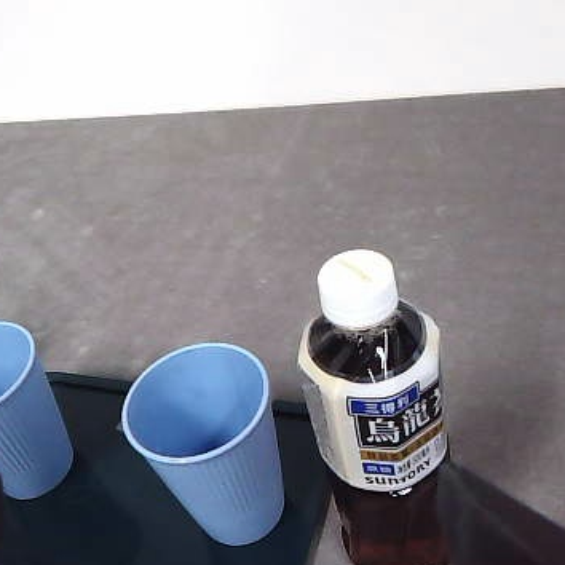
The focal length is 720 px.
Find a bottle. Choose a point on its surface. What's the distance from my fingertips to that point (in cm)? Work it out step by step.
Where the fingertips would meet: pixel (225, 489), depth ≈ 12.3 cm
Bottle: pixel (369, 351), depth ≈ 29.4 cm
Ahead = object depth − fingertip depth = 29.4 − 12.3 = 17.1 cm
Right of the fingertips ≈ 6.0 cm
Down from the fingertips ≈ -1.5 cm
Distance = √(ahead² + right² + down²) = √(17.1² + 6.0² + (-1.5)²) = 18.2 cm
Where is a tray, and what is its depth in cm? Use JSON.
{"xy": [109, 538], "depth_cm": 46.1}
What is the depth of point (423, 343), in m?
0.298
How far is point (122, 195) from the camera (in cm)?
75.5
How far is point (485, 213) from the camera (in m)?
0.602
